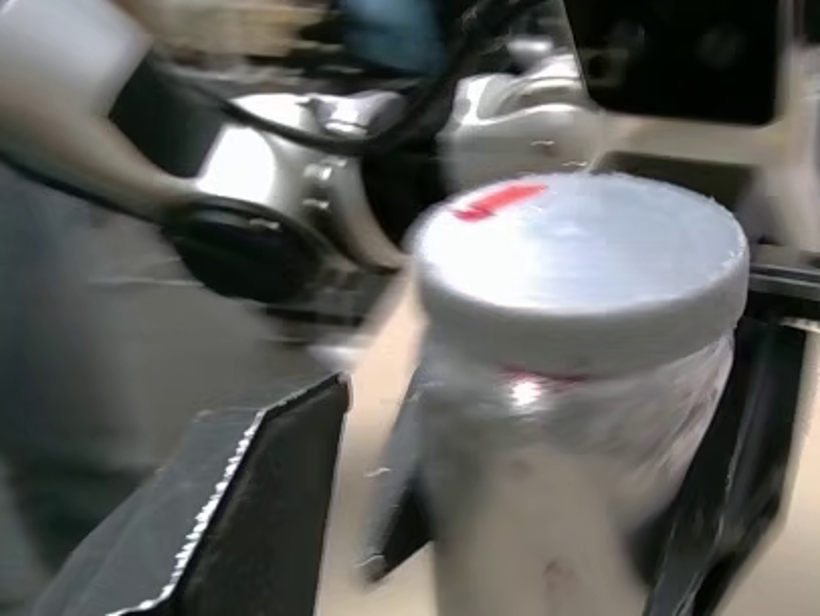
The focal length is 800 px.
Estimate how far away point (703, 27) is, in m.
0.137
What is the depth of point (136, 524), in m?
0.064
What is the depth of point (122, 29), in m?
0.293
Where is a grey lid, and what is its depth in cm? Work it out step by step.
Location: (562, 273)
Edges: (417, 275), (746, 275)
Size in pixels = 746 − 417 = 329 px
Actual size ≈ 4.2 cm
Distance from the camera = focal length × actual size / size in pixels = 800 × 4.2 / 329 = 10.2 cm
